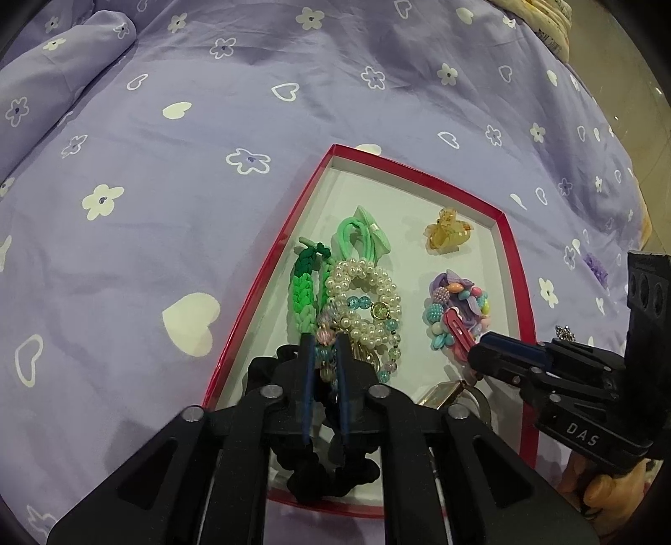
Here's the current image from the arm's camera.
Quick one: how much further out is pixel (351, 198) than pixel (459, 294)?
(a) 3 cm (b) 5 cm
Answer:
(b) 5 cm
Does the camera see pixel (297, 106) from a shorter distance than pixel (365, 265)?
(a) Yes (b) No
Answer:
(b) No
From the camera, how far is pixel (497, 89)?
(a) 31 cm (b) 65 cm
Answer:
(a) 31 cm
Pixel (209, 353) is how far from the camera?
(a) 13 cm (b) 9 cm
Answer:
(a) 13 cm
Distance of pixel (300, 281) from the lens?
(a) 17 cm (b) 8 cm
Answer:
(a) 17 cm
dist pixel (297, 106) to pixel (300, 281)?
(a) 24 cm (b) 11 cm (c) 16 cm
Answer:
(a) 24 cm
I want to know how far pixel (365, 265) is from pixel (497, 89).
(a) 30 cm (b) 48 cm
Answer:
(b) 48 cm
How far is pixel (351, 198) from pixel (459, 294)?
(a) 28 cm (b) 13 cm
Answer:
(b) 13 cm
